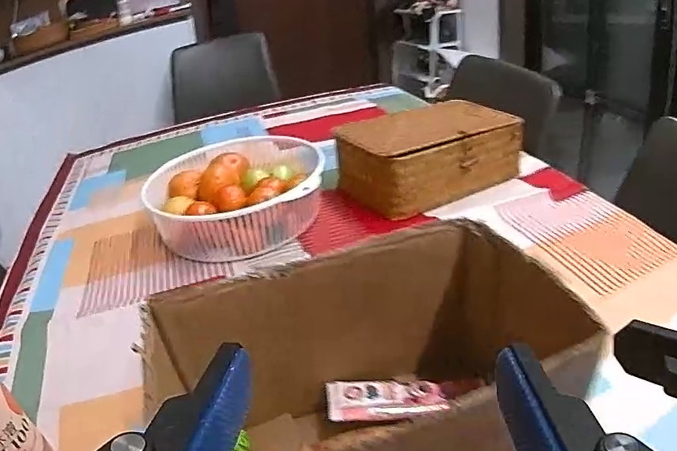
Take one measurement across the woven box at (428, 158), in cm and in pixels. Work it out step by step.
Actual size ~ 28.1 cm
Opposite edges: (338, 179), (522, 137)
Size in pixels = sqrt((522 - 338)**2 + (179 - 137)**2) = 189 px
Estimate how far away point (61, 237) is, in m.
0.669
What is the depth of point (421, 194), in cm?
63.4
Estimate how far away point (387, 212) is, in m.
0.640
